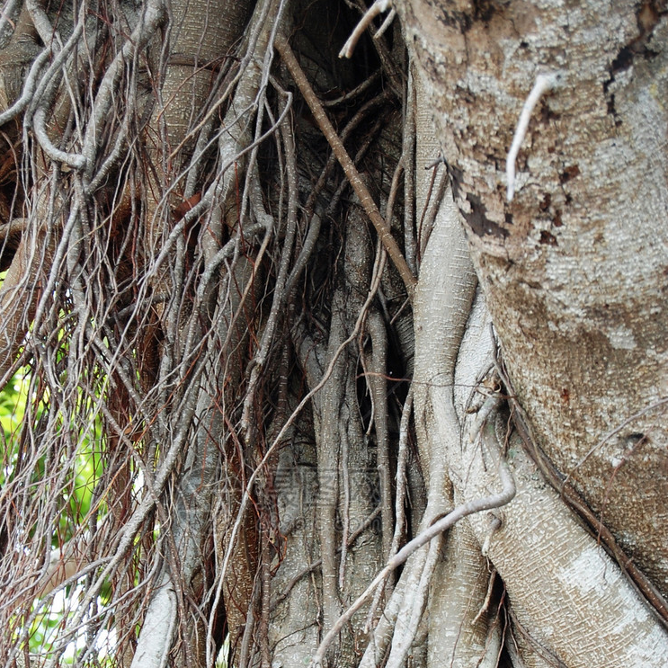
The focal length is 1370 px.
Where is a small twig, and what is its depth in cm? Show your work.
Position in the image: (345, 164)
Endpoints: (278, 35), (413, 294)
Size in the image = √((413 − 278)² + (294 − 35)²) = 292 px
Physical size ≈ 35.0 cm
Distance from the camera = focal length × physical size / size in the image = 1370 × 35.0 / 292 = 164.2 cm
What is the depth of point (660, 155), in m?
1.106
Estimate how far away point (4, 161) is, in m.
1.922
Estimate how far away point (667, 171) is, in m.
1.114
